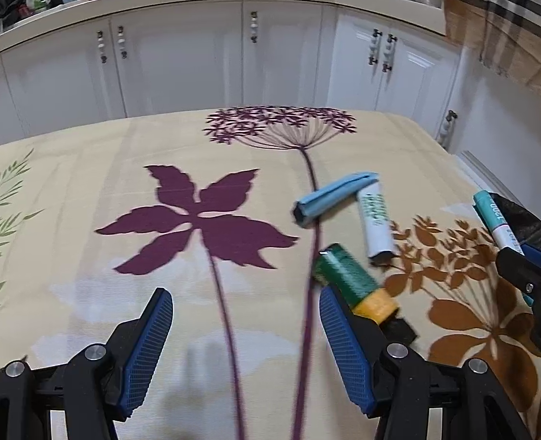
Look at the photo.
is the spot at <250, 70> closer than 200cm to the camera
Reply YES or NO.
Answer: YES
is the spot at <132, 11> closer than 140cm to the camera
Reply YES or NO.
Answer: YES
is the spot at <78, 42> closer than 42cm to the camera
Reply YES or NO.
Answer: NO
is the spot at <471, 129> closer than 30cm to the camera
Reply YES or NO.
Answer: NO
is the spot at <27, 277> closer than 7cm to the camera
Reply YES or NO.
Answer: NO
